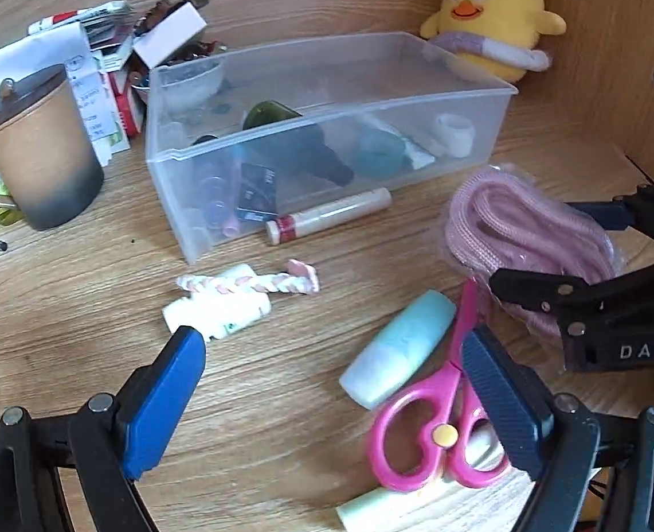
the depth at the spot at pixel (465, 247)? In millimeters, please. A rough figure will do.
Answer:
Around 182 millimetres.
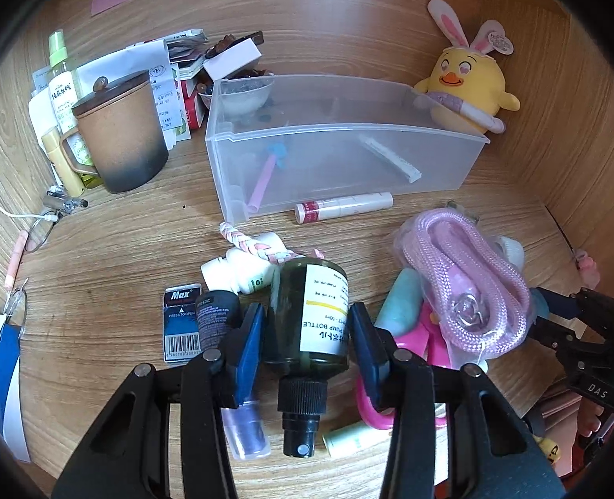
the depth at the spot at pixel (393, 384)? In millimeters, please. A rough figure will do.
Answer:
Around 67 millimetres.
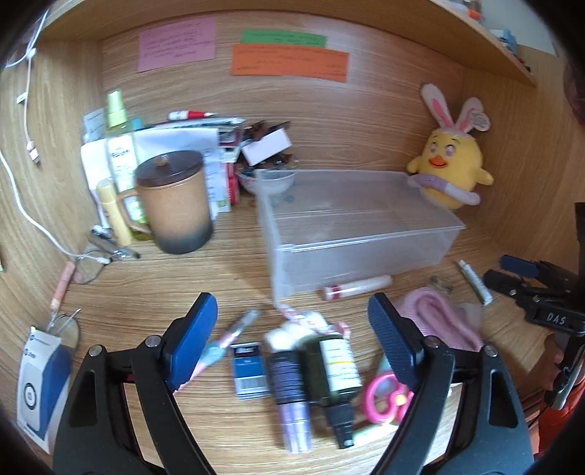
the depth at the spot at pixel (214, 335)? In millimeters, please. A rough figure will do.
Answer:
Around 190 millimetres.
